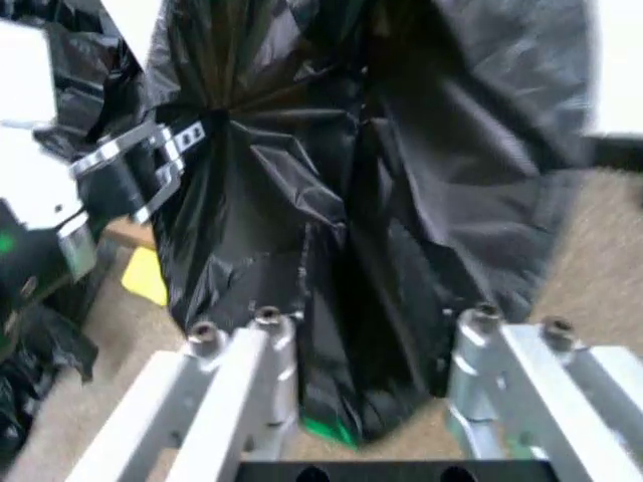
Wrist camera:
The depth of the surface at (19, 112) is 16.4 cm.
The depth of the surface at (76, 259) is 17.8 cm.
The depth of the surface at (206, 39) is 22.7 cm.
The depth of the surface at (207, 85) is 23.8 cm.
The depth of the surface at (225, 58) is 23.0 cm.
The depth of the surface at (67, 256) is 17.4 cm.
